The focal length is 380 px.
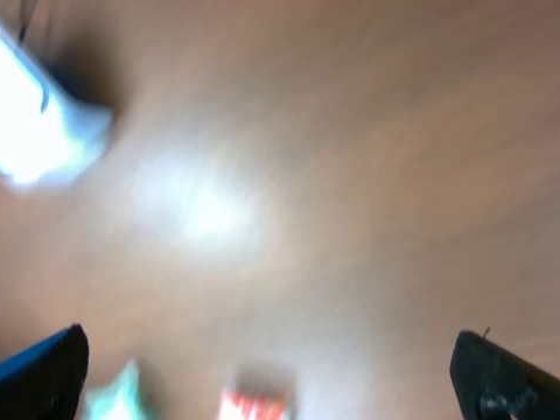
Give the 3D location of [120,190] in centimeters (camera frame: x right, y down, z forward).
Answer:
(-17.4, -2.1, 40.9)

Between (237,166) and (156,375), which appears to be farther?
(156,375)

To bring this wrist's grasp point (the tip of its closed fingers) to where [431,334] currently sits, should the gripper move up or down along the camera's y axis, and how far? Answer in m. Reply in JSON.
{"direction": "down", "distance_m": 0.071}

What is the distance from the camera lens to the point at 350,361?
35.8 cm

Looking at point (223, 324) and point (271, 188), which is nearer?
point (271, 188)

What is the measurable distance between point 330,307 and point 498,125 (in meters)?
0.202

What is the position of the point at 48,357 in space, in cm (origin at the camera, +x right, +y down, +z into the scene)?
(-4.8, 3.1, 7.7)

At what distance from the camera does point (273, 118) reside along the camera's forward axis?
330 millimetres

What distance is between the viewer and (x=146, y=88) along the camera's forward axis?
368 millimetres

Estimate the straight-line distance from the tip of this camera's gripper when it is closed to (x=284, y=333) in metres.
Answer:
0.296

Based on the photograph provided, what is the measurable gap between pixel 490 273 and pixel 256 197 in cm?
20.4

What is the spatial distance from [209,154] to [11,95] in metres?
0.186

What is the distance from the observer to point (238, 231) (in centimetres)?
36.8

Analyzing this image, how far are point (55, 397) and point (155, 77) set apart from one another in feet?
1.100

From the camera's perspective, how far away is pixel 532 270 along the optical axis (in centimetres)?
28.6

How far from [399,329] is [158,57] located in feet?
1.096

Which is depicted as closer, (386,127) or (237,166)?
(386,127)

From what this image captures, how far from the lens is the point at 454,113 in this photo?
0.281m

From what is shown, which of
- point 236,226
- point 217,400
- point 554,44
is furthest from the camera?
point 217,400

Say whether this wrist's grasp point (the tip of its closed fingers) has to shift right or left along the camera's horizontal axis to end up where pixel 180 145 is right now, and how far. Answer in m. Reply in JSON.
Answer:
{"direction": "left", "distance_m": 0.095}

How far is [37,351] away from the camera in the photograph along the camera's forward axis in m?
0.075

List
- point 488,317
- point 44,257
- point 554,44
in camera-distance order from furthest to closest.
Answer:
point 44,257 → point 488,317 → point 554,44

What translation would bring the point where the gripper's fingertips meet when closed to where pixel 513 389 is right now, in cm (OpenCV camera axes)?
(4.7, -0.1, -2.3)

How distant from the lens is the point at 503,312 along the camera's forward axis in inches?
11.83

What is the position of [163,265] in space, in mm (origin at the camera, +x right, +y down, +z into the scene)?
(-127, 61, 412)

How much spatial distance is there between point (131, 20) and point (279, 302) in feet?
1.009

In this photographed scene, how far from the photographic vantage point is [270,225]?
35.5 centimetres
